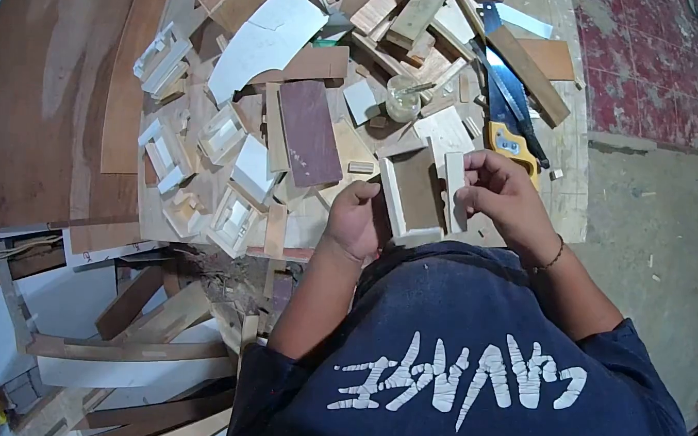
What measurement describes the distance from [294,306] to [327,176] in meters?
0.262

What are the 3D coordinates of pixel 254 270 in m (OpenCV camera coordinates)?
(-0.480, 0.259, 1.531)

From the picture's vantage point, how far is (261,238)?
0.693 meters

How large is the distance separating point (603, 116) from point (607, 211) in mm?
487

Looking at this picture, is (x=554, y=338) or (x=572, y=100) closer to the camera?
(x=554, y=338)

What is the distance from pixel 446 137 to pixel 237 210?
47.0 centimetres

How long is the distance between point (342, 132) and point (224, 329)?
1.400m

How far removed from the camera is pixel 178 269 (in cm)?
156.8

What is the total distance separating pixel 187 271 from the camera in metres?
1.560

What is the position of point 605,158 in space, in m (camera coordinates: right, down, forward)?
(1.200, -0.283, 1.128)

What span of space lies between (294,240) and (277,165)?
0.565 ft

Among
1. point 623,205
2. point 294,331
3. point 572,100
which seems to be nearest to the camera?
point 294,331

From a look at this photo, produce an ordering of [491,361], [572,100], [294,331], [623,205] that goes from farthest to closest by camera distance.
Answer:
[623,205], [572,100], [294,331], [491,361]

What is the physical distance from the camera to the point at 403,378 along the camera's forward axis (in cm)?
22.3

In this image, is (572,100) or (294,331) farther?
(572,100)

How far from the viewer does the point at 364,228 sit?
1.295 feet

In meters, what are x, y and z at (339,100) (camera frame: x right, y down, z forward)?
(-0.026, -0.237, 0.619)

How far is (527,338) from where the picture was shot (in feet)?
0.743

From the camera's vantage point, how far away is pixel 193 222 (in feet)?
2.179

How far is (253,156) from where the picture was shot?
62.9 cm

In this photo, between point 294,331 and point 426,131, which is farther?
point 426,131

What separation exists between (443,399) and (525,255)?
17.8 cm

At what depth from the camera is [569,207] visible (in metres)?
0.568
